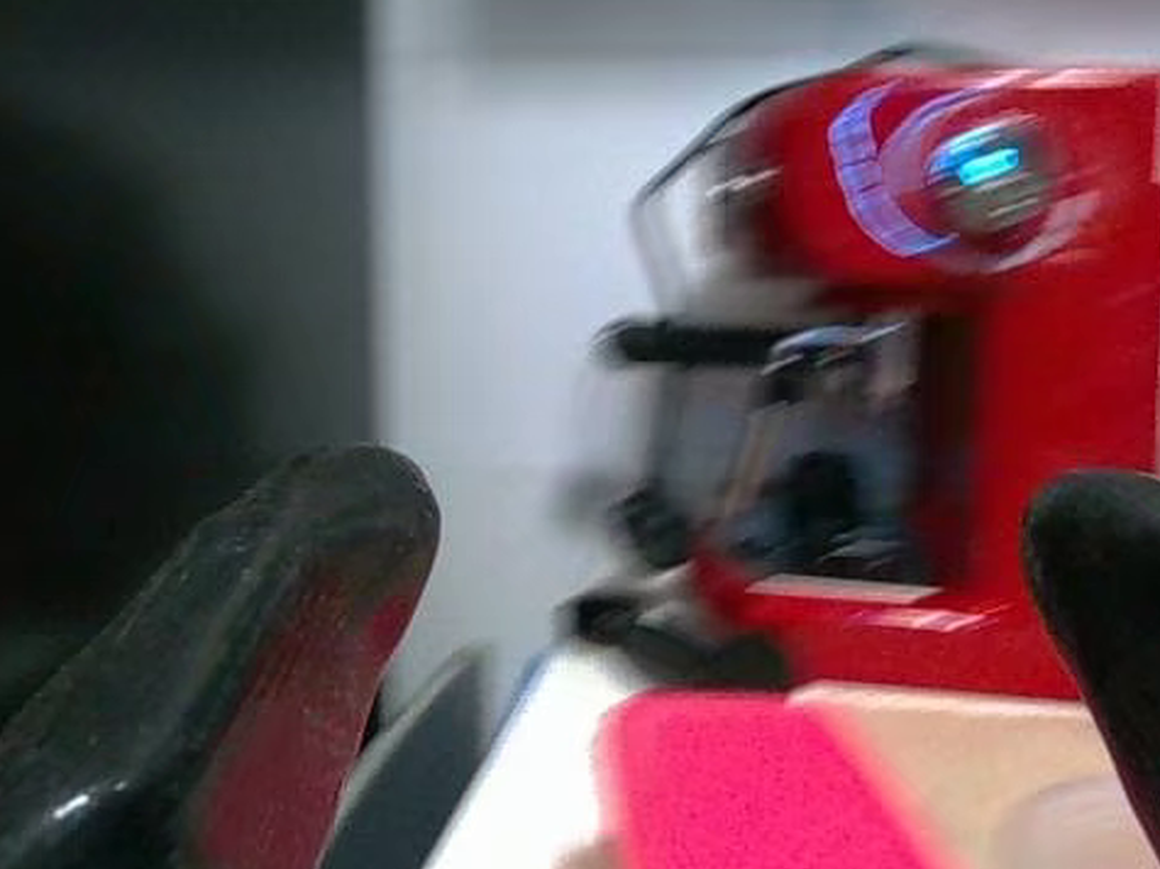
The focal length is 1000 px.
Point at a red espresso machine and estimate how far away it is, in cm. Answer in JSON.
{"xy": [953, 228], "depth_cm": 43.6}
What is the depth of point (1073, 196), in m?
0.432
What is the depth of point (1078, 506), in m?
0.093
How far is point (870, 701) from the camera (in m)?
0.448
